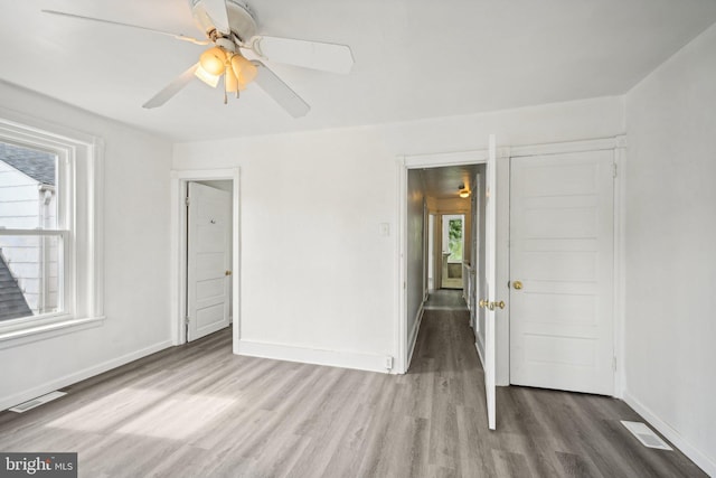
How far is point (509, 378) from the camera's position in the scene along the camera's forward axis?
276cm

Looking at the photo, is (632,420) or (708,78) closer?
(708,78)

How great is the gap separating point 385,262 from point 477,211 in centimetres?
178

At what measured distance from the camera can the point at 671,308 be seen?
2002 mm

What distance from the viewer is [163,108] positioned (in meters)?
2.73

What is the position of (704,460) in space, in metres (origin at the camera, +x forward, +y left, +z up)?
(1.74, -1.96, -1.25)

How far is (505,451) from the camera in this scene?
1.90 m

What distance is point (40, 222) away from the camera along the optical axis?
266 cm

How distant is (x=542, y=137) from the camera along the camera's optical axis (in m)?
2.67

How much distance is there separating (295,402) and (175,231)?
256cm

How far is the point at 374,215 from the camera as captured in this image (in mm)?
3086

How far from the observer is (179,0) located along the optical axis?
145 cm

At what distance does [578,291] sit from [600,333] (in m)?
0.37

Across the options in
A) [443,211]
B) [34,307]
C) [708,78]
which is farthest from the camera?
[443,211]

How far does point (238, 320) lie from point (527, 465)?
2927mm

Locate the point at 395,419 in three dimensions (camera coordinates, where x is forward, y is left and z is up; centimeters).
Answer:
(225, -27, -131)

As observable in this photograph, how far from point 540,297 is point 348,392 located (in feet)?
6.12

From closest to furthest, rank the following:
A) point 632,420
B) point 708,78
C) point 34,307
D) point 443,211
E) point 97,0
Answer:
point 97,0 → point 708,78 → point 632,420 → point 34,307 → point 443,211

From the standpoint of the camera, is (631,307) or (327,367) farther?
(327,367)

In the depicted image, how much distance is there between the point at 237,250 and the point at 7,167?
1.91 m

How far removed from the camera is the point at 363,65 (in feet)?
6.70

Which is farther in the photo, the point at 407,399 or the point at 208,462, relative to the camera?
the point at 407,399

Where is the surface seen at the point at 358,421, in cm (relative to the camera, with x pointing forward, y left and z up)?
(222, 0, -132)
